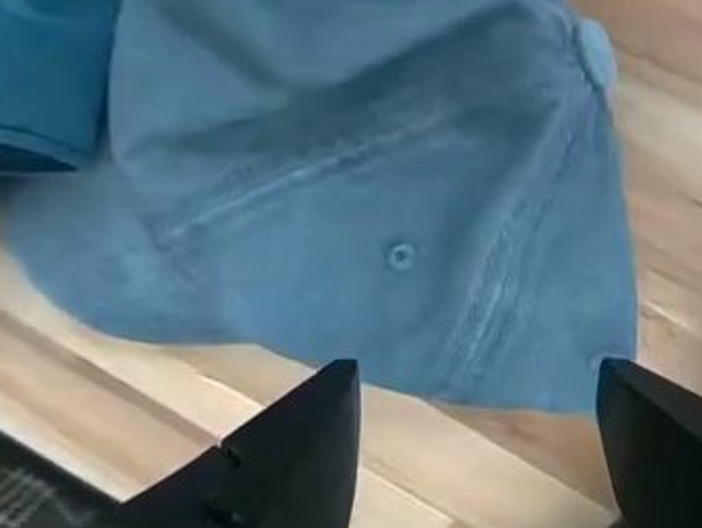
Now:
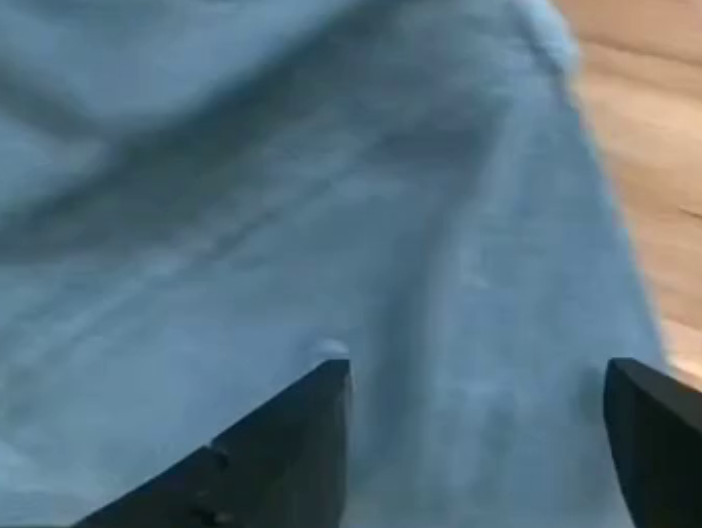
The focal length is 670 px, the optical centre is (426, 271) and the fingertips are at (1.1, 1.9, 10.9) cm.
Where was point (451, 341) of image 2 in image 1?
[485, 259]
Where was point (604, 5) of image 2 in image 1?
[650, 31]
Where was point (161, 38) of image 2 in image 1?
[332, 24]
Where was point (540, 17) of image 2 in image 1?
[593, 45]
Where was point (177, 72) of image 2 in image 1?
[337, 53]
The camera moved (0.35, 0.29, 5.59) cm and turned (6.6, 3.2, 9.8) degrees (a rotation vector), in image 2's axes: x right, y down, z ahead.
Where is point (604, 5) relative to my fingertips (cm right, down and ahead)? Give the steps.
Match in image 1: (650, 31)
Lens distortion: small
With the camera's turn undone = (650, 31) rotated by (-6.6, -3.2, -9.8) degrees = (567, 88)
Disparity in y = 88 - 5 = 83 px
Pixels from centre = 88 - 271 = -183 px
Depth = (focal length * move down - pixels from centre * move ahead) / disparity = (670 * 0.29 - (-183) * 5.59) / 83 = (194.3 - (-1022.97)) / 83 = 1217.27 / 83 = 14.7 cm
Right of the camera = (x - centre x) * depth / focal length = (604 - 426) * 14.7 / 670 = 3.9 cm
Down from the camera = (y - centre y) * depth / focal length = (5 - 271) * 14.7 / 670 = -5.8 cm
From the fingertips = (right, down, depth) - fingertips = (3.9, -5.8, 14.7) - (1.1, 1.9, 10.9) = (2.8, -7.7, 3.8) cm
Between the fingers? no
